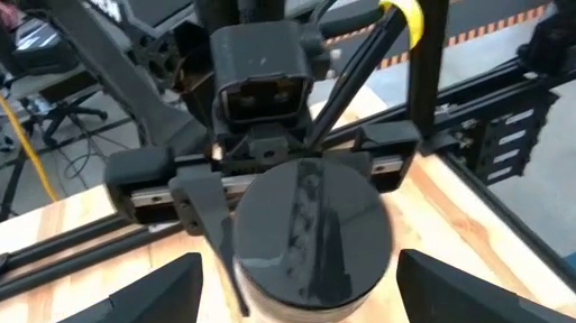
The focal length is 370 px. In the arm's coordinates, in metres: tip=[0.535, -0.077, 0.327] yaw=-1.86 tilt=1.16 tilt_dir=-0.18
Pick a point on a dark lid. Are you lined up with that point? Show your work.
Dark lid: pixel (308, 229)
Going straight down, the gripper lands at: (305, 267)
Gap right in the picture ≈ 0.003 m
Gap up in the picture ≈ 0.004 m
Picture right, in the arm's axes = (cos(yaw), sin(yaw)) = (cos(-1.86), sin(-1.86)) = (-0.285, -0.958)
Picture up, in the arm's axes = (-sin(yaw), cos(yaw)) = (0.958, -0.285)
Move = gap right · picture right + gap up · picture up = 0.003 · (-0.285, -0.958) + 0.004 · (0.958, -0.285) = (0.003, -0.004) m
Goal = tip + move = (0.535, -0.077) + (0.003, -0.004) = (0.538, -0.081) m
Length of the move = √(0.003² + (-0.004)²) = 0.005 m
Lined up (within 0.02 m)? 0.005 < 0.02, so yes
